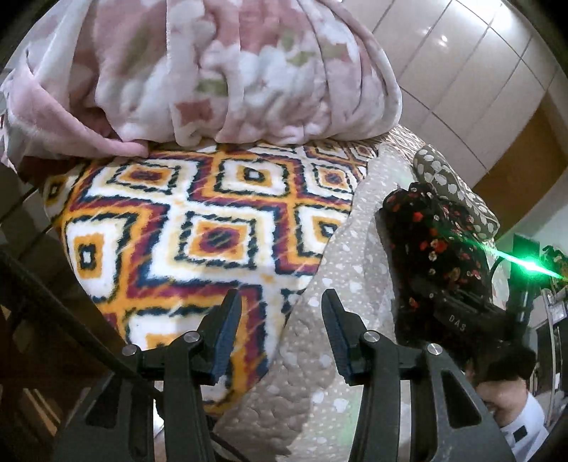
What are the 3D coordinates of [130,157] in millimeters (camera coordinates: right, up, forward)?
(-198, 105, 220)

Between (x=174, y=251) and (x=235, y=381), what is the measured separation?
0.12m

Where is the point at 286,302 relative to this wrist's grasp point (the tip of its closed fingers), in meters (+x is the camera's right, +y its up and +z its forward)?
(0.004, -0.026, 0.072)

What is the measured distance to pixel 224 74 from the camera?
18.9cm

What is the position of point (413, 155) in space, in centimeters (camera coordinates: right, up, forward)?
(56.3, 35.7, 77.2)

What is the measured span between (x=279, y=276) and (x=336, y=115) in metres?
0.29

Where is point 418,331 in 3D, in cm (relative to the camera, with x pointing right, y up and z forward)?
(16.2, -11.0, 20.7)

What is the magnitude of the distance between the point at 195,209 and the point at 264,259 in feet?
0.30

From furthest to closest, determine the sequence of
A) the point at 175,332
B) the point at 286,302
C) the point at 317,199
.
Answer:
the point at 317,199 > the point at 286,302 > the point at 175,332

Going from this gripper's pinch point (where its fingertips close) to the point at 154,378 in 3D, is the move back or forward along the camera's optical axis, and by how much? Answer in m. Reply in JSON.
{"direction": "back", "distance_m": 0.074}

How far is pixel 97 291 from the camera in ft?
0.45

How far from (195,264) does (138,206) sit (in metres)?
0.09

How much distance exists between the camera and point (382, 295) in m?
0.25

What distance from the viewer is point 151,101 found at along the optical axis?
0.17m

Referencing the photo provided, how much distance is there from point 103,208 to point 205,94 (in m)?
0.17

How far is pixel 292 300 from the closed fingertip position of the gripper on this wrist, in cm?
8.0

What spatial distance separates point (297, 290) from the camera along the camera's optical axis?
21.5 cm

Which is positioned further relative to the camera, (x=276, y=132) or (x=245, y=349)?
(x=276, y=132)

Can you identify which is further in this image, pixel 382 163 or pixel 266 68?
pixel 382 163

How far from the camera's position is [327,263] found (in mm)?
243

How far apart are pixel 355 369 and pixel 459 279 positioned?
21.3 cm

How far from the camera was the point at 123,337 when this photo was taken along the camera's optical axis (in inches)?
5.18

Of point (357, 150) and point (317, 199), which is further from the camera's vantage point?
point (357, 150)

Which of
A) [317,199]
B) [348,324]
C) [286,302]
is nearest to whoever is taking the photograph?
[348,324]

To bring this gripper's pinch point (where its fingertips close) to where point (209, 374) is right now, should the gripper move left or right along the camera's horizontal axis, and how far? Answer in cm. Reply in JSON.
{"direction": "left", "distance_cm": 2.3}

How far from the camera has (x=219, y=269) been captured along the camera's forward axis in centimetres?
19.4

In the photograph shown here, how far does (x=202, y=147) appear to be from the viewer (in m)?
0.29
